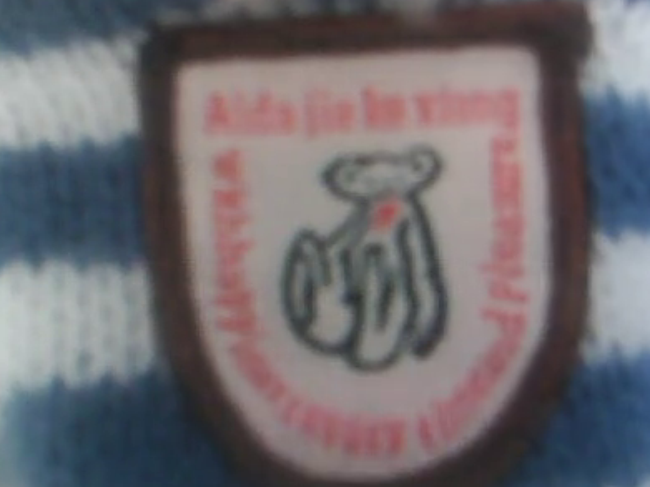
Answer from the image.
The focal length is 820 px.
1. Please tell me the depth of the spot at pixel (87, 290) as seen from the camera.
6cm.
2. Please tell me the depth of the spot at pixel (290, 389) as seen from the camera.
6cm.
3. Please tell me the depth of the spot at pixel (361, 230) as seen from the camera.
6cm.
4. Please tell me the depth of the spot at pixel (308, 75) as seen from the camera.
6cm.
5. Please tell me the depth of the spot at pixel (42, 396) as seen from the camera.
7cm.
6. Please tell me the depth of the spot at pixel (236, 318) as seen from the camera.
6cm.
